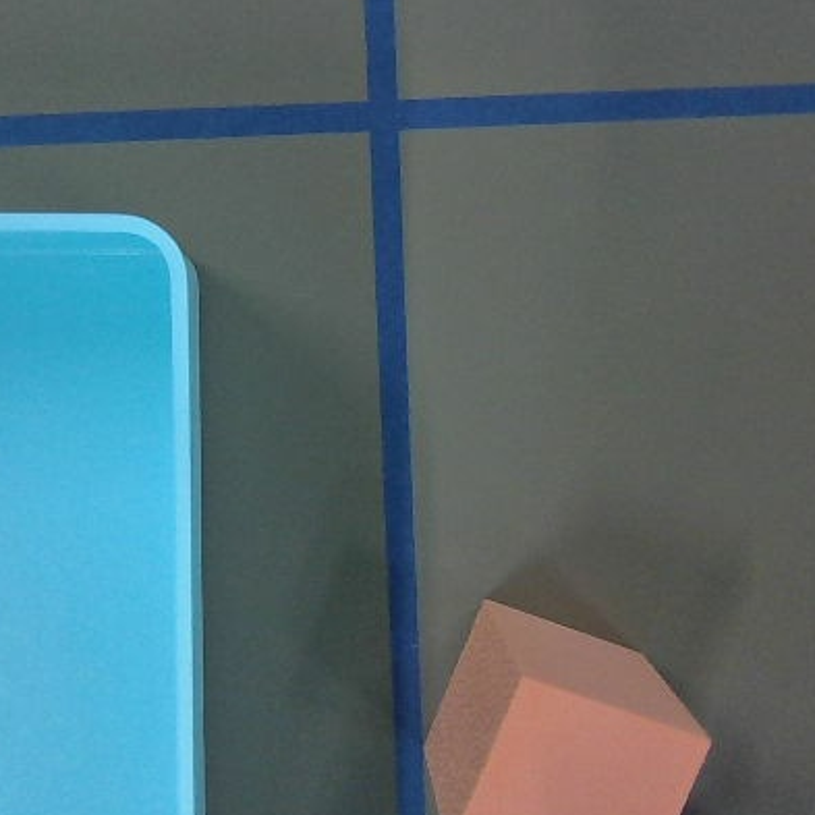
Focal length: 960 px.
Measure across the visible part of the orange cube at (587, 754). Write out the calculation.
True size ≈ 8.9 cm
Opposite edges: (440, 704), (691, 791)
Size in pixels = √((691 − 440)² + (791 − 704)²) = 266 px
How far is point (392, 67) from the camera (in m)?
0.326
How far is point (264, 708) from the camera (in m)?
0.347
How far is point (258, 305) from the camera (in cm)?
33.3
